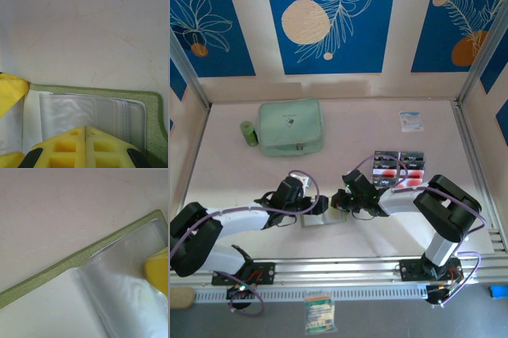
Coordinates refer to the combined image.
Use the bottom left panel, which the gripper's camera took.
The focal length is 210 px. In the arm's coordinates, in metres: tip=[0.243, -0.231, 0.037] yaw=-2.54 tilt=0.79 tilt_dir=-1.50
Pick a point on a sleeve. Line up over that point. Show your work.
Sleeve: pixel (128, 296)
Spot straight below the gripper: (60, 299)
Error right in the picture ≈ 0.046 m
Error up in the picture ≈ -0.001 m
Picture right, in the arm's axes = (cos(yaw), sin(yaw)) = (cos(-2.54), sin(-2.54)) = (-0.824, -0.566)
Picture up, in the arm's axes = (-sin(yaw), cos(yaw)) = (0.566, -0.824)
Move = error right · picture right + error up · picture up = 0.046 · (-0.824, -0.566) + (-0.001) · (0.566, -0.824) = (-0.038, -0.025) m
New position = tip + move = (0.243, -0.231) + (-0.038, -0.025) = (0.205, -0.256) m
Distance to move = √((-0.038)² + (-0.025)²) = 0.045 m
Lined up before the move (within 0.02 m)? 0.045 ≥ 0.02, so no
